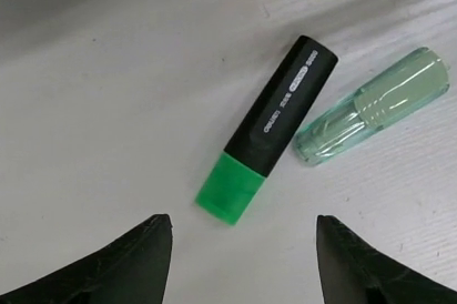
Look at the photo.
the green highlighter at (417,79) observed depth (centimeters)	21.7
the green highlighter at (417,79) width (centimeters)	2.4
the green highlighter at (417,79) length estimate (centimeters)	8.5
